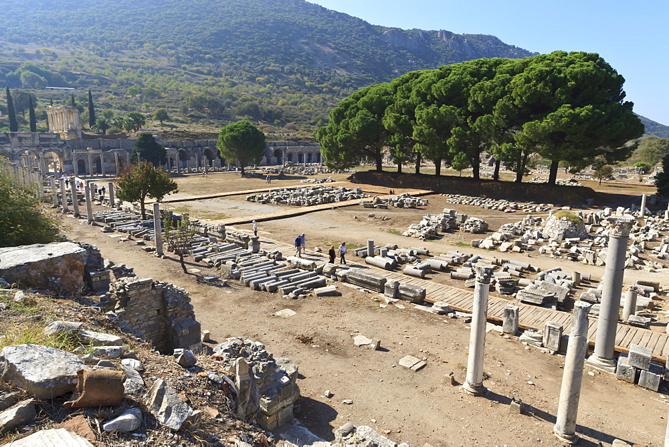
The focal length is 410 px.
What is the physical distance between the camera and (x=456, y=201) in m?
38.4

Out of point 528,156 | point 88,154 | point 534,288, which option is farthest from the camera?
point 88,154

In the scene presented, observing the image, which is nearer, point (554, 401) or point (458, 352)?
point (554, 401)

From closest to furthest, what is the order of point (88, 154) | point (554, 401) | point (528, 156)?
point (554, 401), point (528, 156), point (88, 154)

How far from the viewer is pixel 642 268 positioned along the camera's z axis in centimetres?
1909

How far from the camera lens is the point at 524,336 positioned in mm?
12242

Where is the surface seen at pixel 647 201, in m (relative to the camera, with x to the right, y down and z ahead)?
(25.08, -1.80, 32.81)

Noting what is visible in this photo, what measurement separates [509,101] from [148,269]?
3298 centimetres

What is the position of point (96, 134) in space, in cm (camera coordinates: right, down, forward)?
(-4468, -1665, 7688)

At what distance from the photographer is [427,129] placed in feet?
139

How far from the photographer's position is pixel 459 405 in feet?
29.9

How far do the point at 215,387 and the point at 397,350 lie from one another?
20.8 ft

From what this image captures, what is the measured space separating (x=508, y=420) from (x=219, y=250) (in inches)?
650

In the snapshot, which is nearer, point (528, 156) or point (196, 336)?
point (196, 336)

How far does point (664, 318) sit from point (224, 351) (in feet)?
46.4

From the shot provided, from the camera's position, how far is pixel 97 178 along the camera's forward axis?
2330 inches

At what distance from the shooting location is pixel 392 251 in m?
21.0

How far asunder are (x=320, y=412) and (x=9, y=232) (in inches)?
454

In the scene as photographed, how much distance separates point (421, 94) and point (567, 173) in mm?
31082

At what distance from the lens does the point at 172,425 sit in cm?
461

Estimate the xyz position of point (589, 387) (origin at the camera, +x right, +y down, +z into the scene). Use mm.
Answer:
(6174, 3973, 9898)

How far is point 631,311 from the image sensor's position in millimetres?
13148
